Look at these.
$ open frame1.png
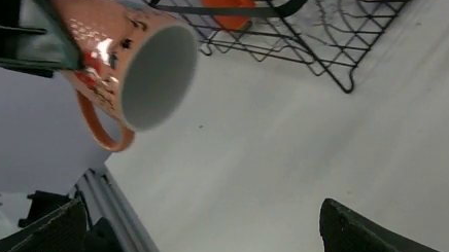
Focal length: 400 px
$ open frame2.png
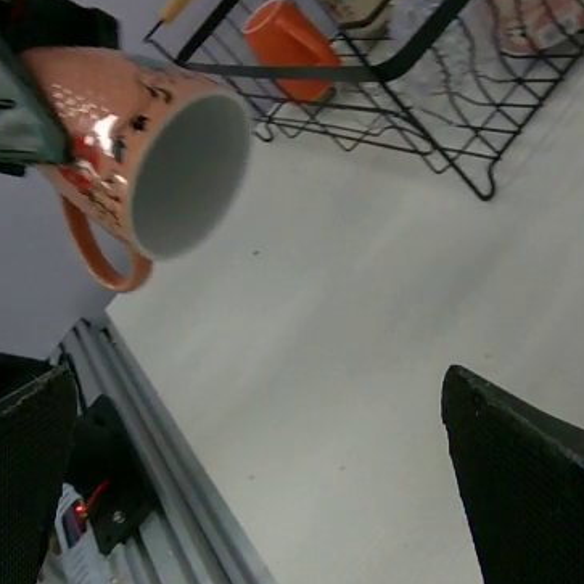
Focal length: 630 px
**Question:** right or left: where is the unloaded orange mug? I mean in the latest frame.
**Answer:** left

